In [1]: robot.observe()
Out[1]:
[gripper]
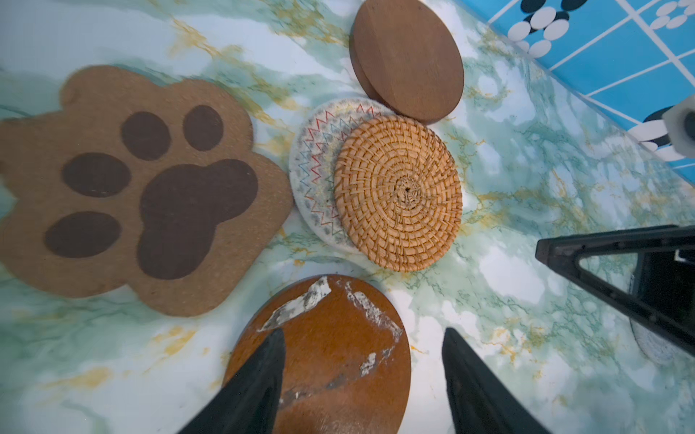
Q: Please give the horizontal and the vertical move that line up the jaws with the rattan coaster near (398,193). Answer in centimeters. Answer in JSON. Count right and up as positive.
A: {"right_cm": 3, "up_cm": 1}
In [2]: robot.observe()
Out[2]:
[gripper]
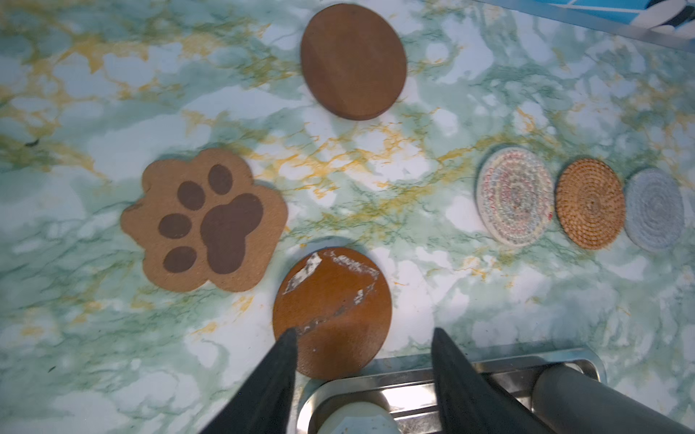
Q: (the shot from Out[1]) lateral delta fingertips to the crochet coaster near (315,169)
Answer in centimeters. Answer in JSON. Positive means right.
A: {"right_cm": -3}
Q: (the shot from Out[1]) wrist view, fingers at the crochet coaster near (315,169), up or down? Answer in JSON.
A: {"value": "up"}
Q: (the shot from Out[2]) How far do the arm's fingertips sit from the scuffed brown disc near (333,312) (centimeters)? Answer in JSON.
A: {"value_cm": 14}
